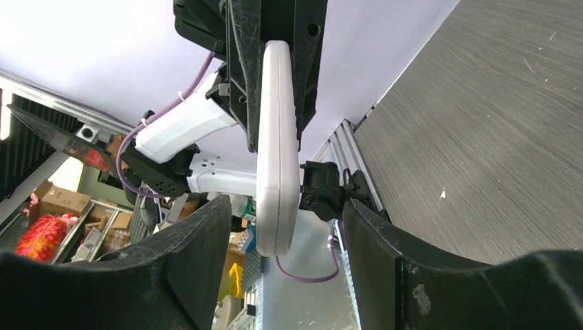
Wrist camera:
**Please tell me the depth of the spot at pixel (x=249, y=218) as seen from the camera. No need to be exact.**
89 cm

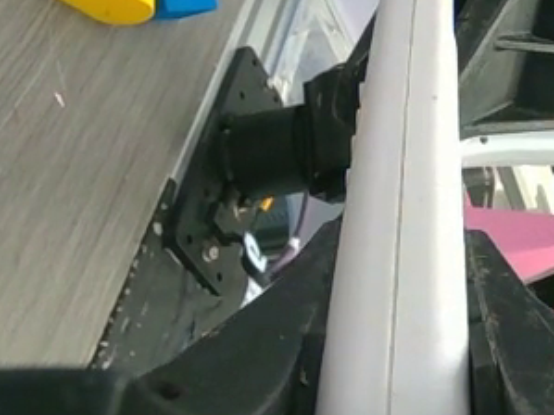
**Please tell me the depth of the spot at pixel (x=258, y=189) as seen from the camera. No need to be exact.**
57 cm

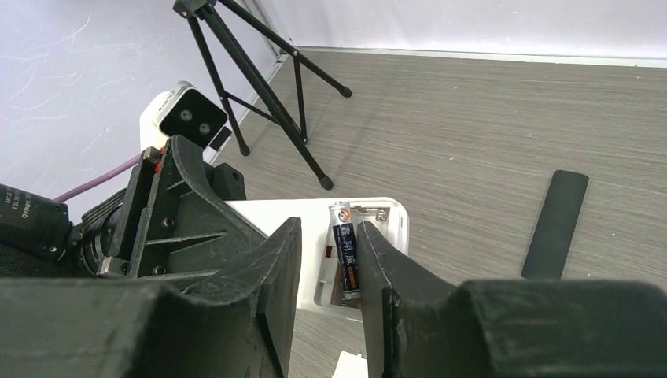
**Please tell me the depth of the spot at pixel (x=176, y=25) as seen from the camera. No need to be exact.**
67 cm

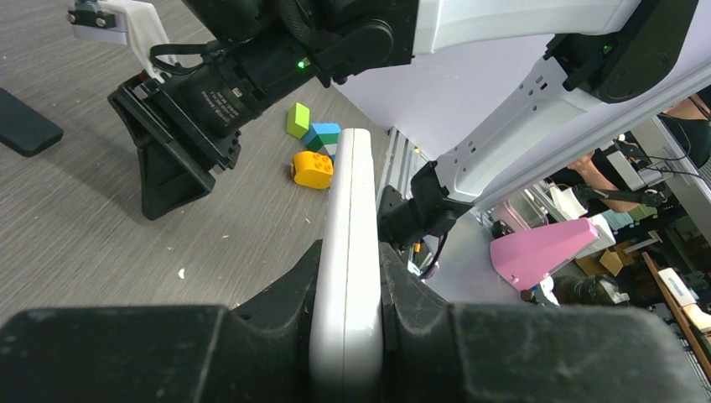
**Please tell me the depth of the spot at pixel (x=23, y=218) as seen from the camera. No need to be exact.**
28 cm

